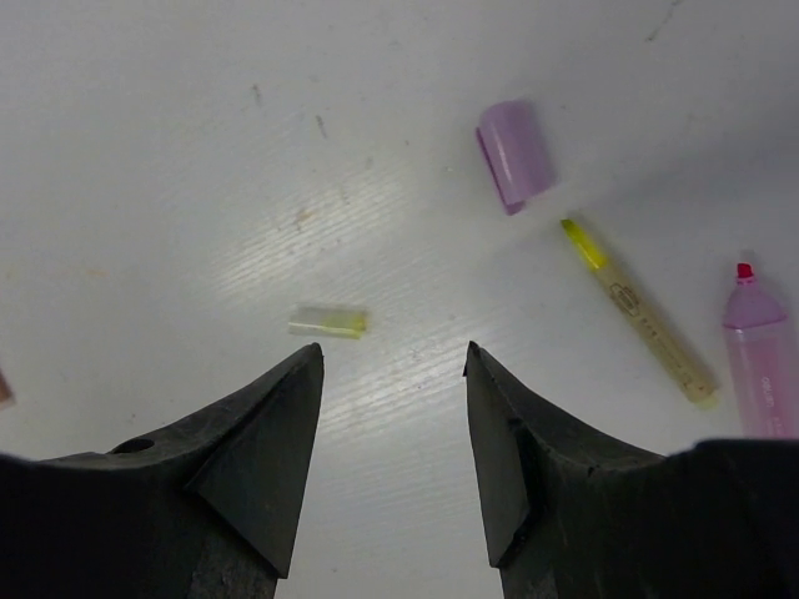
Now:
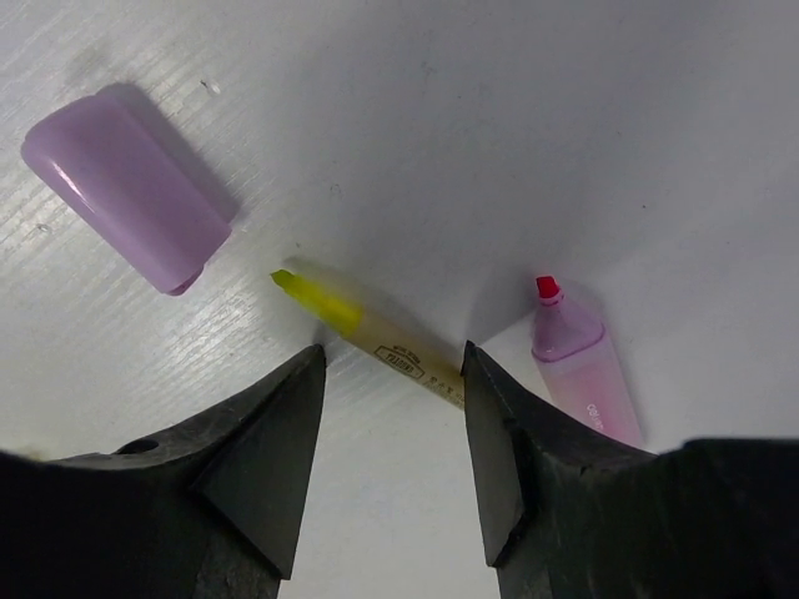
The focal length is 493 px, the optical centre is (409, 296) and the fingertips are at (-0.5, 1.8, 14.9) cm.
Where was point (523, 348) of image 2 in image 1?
[716, 313]
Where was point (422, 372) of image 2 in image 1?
[638, 312]
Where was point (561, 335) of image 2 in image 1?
[747, 308]
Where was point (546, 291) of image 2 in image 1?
[742, 273]
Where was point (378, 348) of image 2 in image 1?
[614, 285]
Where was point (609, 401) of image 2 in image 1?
[782, 378]
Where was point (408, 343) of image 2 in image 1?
[633, 289]
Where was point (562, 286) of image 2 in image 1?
[756, 273]
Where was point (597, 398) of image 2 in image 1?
[771, 373]
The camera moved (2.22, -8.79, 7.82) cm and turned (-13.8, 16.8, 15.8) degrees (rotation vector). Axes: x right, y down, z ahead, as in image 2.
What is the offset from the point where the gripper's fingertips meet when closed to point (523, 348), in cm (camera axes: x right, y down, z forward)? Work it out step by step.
Match in image 1: (716, 313)
Lens distortion: small
With the camera's turn undone = (716, 313) rotated by (13.8, -16.8, -15.8) degrees = (529, 140)
Disparity in y = 140 − 348 = -208 px
Pixels from centre = 140 − 296 = -156 px
Depth = (focal length × move down − pixels from centre × move ahead) / disparity = (493 × (-8.79) − (-156) × 7.82) / (-208) = (-4333.47 − (-1219.92)) / (-208) = -3113.55 / (-208) = 15.0 cm
Right of the camera = (x − centre x) × depth / focal length = (523 − 409) × 15.0 / 493 = 3.5 cm
Down from the camera = (y − centre y) × depth / focal length = (348 − 296) × 15.0 / 493 = 1.6 cm
From the fingertips = (right, down, depth) − fingertips = (3.5, 1.6, 15.0) − (-0.5, 1.8, 14.9) = (4.0, -0.2, 0.1) cm
Between the fingers? maybe
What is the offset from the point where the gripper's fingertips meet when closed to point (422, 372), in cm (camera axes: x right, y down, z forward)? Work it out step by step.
Match in image 1: (638, 312)
Lens distortion: small
With the camera's turn undone = (638, 312) rotated by (13.8, -16.8, -15.8) degrees = (465, 155)
Disparity in y = 155 − 372 = -217 px
Pixels from centre = 155 − 296 = -141 px
Depth = (focal length × move down − pixels from centre × move ahead) / disparity = (493 × (-8.79) − (-141) × 7.82) / (-217) = (-4333.47 − (-1102.62)) / (-217) = -3230.85 / (-217) = 14.9 cm
Right of the camera = (x − centre x) × depth / focal length = (422 − 409) × 14.9 / 493 = 0.4 cm
Down from the camera = (y − centre y) × depth / focal length = (372 − 296) × 14.9 / 493 = 2.3 cm
From the fingertips = (right, down, depth) − fingertips = (0.4, 2.3, 14.9) − (-0.5, 1.8, 14.9) = (0.9, 0.5, 0.0) cm
Between the fingers? yes
